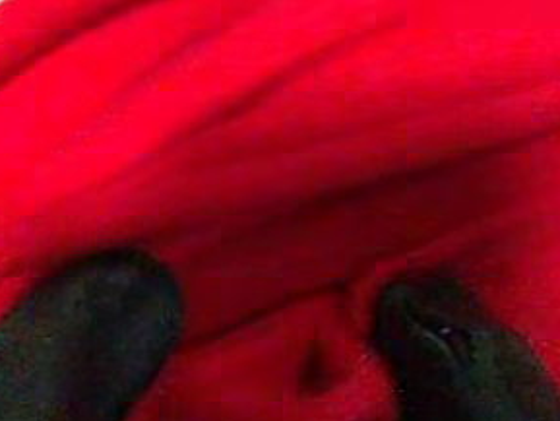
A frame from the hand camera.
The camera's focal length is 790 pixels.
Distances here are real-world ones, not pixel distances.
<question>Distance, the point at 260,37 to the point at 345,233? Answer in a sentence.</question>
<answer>Between the point at 260,37 and the point at 345,233, the distance is 2.4 cm.</answer>
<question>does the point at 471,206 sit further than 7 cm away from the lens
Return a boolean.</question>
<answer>True</answer>
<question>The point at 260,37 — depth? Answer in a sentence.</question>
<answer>The picture puts the point at 260,37 at a depth of 8.8 cm.</answer>
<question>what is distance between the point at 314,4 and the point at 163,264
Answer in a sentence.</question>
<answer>The point at 314,4 and the point at 163,264 sit about 3.4 cm from each other.</answer>
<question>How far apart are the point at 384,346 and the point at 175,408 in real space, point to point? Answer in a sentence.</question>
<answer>The Euclidean distance from the point at 384,346 to the point at 175,408 measures 2.5 cm.</answer>
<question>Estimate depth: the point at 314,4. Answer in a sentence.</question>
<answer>The estimated depth of the point at 314,4 from the camera is 8.9 cm.</answer>
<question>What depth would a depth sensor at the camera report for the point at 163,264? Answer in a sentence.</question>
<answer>Seen from the camera, the point at 163,264 lies at a depth of 8.9 cm.</answer>
